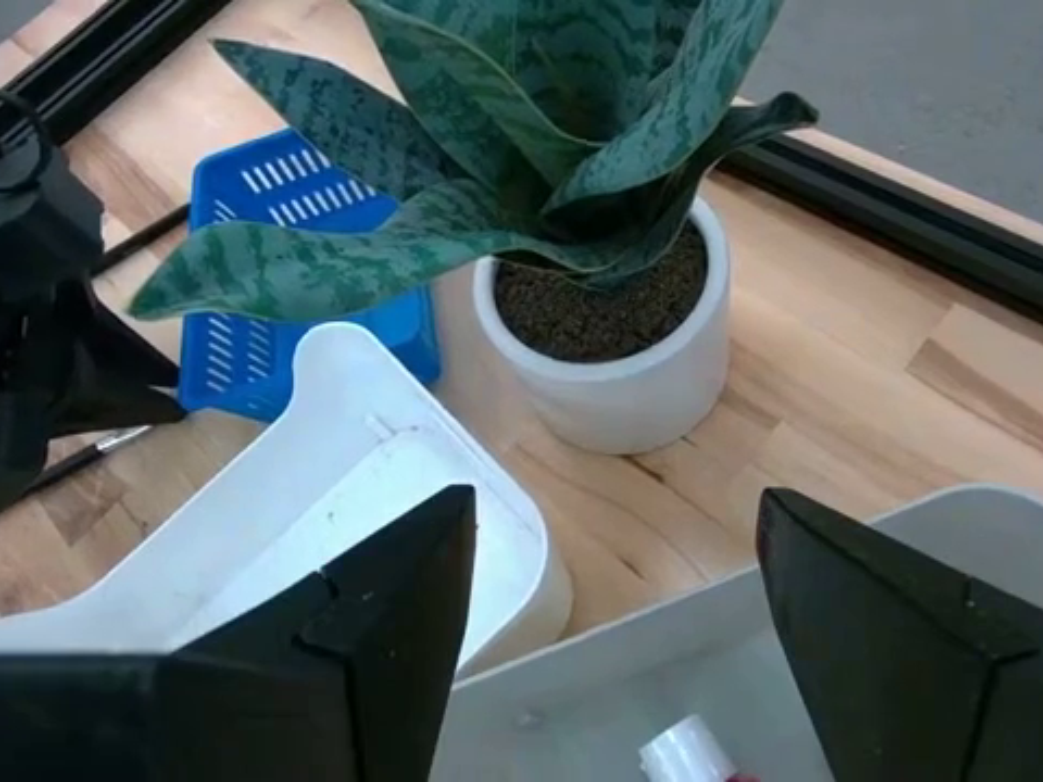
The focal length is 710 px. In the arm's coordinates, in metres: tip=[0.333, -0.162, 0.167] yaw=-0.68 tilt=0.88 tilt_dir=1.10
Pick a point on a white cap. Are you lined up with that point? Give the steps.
White cap: at (694, 748)
Where the gripper would land, going straight down: (696, 663)
Offset right in the picture ~ -0.002 m
Offset up in the picture ~ -0.027 m
Picture right, in the arm's axes = (cos(yaw), sin(yaw)) = (cos(-0.68), sin(-0.68)) = (0.778, -0.629)
Picture up, in the arm's axes = (-sin(yaw), cos(yaw)) = (0.629, 0.778)
Move = offset right * picture right + offset up * picture up = -0.002 * (0.778, -0.629) + (-0.027) * (0.629, 0.778) = (-0.019, -0.020) m
New position = tip + move = (0.333, -0.162) + (-0.019, -0.020) = (0.314, -0.182) m
Length of the move = sqrt((-0.019)**2 + (-0.020)**2) = 0.028 m
Lined up (within 0.02 m)? 0.028 >= 0.02, so no
